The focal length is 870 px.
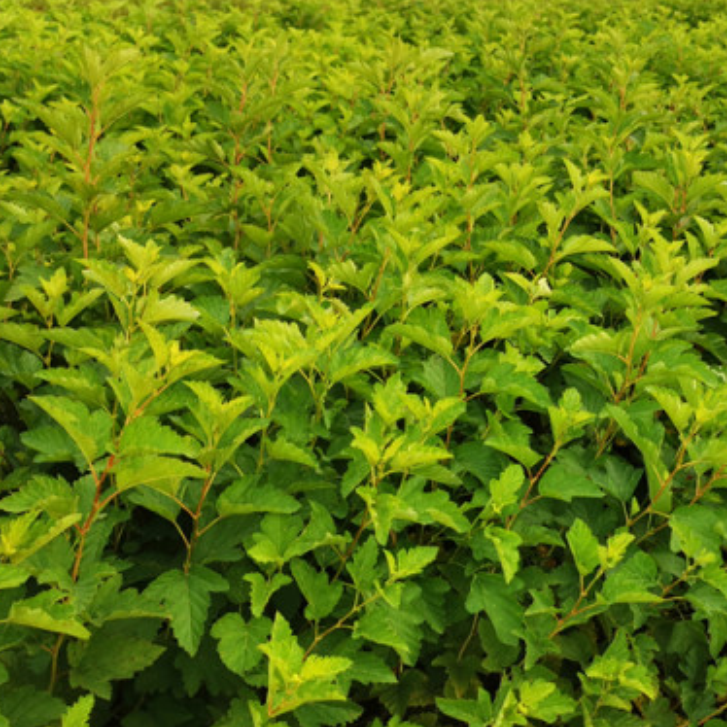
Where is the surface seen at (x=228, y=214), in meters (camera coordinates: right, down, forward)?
(-0.41, -0.46, 2.69)

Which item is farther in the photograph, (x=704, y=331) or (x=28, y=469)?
(x=704, y=331)

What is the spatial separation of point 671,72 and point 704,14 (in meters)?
4.37

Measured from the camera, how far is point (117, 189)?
2448mm

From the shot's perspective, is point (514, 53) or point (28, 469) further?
point (514, 53)

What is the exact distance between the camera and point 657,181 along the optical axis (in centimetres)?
279

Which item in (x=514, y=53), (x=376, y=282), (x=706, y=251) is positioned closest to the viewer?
(x=376, y=282)

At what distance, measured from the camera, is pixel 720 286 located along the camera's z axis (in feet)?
7.81

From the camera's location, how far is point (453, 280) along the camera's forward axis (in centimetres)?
213

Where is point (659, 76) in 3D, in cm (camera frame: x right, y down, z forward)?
(173, -167, 496)

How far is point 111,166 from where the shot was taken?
2461mm

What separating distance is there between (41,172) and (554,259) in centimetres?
149

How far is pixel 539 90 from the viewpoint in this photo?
429 cm

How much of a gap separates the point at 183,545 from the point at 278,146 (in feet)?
6.34

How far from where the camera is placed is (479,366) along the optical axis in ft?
6.21

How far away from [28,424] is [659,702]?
60.3 inches

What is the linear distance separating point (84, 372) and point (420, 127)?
1885mm

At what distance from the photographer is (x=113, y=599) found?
1474 millimetres

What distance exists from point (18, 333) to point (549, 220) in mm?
1384

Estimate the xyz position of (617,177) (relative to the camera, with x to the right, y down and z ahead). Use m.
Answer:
(0.94, -0.69, 3.15)

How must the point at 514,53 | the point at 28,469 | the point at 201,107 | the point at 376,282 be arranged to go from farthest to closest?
the point at 514,53
the point at 201,107
the point at 376,282
the point at 28,469

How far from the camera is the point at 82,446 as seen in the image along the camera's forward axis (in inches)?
56.5

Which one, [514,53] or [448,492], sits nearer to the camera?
[448,492]
